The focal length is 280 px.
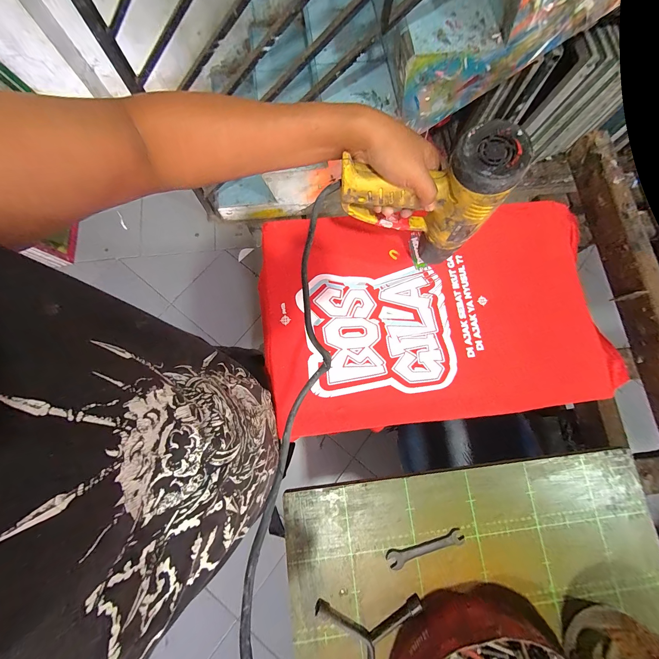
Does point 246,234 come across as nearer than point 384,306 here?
No

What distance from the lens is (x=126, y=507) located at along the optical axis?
189mm

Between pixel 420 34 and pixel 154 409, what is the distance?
1.26 meters

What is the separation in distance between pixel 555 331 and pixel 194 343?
2.055ft

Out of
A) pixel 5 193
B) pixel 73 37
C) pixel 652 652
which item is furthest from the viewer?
pixel 73 37

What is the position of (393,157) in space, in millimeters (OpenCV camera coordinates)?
(62, -167, 271)

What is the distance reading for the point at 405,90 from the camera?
3.227ft

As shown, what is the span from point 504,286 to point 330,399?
1.340 feet

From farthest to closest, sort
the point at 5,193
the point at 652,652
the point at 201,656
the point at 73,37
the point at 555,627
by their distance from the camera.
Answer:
the point at 73,37, the point at 201,656, the point at 555,627, the point at 652,652, the point at 5,193

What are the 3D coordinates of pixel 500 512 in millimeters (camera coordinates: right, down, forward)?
(279, 299, 453)

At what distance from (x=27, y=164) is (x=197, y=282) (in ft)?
4.54

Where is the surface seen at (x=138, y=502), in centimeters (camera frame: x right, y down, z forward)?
(-14.0, 12.6, 20.3)

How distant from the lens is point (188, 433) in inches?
9.99

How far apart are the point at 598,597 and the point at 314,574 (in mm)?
437

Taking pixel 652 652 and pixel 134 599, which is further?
pixel 652 652

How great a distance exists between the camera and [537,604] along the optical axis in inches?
16.80

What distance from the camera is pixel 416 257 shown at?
53.8 centimetres

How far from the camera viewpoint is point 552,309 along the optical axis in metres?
0.55

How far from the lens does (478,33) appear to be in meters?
0.88

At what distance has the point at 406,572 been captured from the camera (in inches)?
16.74

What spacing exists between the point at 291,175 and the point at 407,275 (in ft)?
3.24

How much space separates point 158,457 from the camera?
0.747ft

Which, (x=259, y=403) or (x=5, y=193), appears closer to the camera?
(x=5, y=193)
